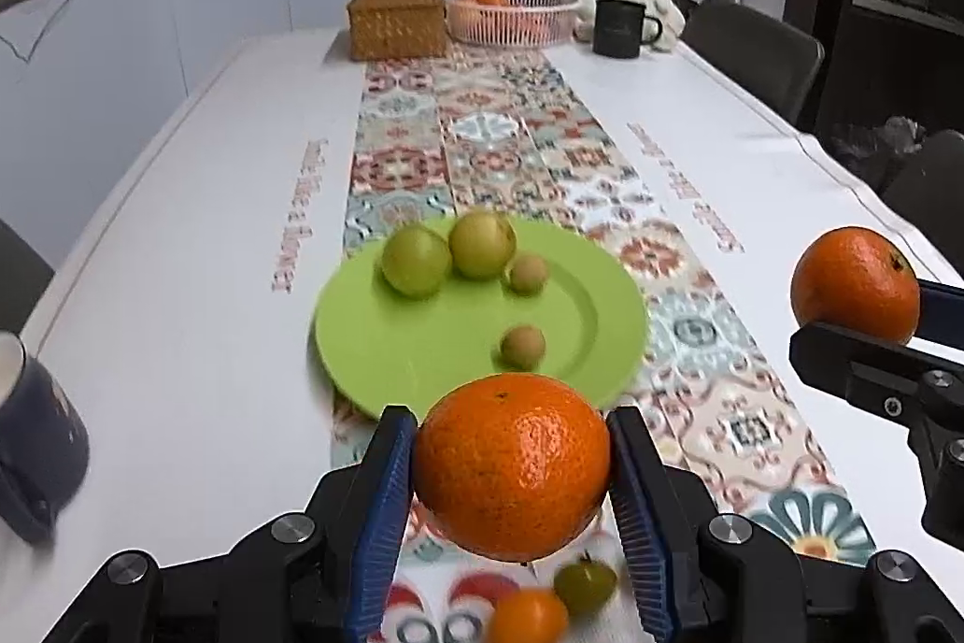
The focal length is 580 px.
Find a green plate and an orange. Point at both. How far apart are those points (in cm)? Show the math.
Green plate: at (384, 347), depth ≈ 35.8 cm
Orange: at (514, 451), depth ≈ 9.7 cm
Gap in the image plane ≈ 8.2 cm
Depth gap = 35.8 - 9.7 = 26.1 cm
Distance = √(gap in the image plane² + depth gap²) = √(8.2² + 26.1²) = 27.4 cm
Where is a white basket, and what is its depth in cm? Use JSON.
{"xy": [540, 17], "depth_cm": 88.2}
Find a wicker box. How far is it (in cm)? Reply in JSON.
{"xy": [394, 17], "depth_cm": 82.0}
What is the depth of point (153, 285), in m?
0.409
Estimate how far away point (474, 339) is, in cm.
37.0
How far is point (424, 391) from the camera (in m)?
0.330
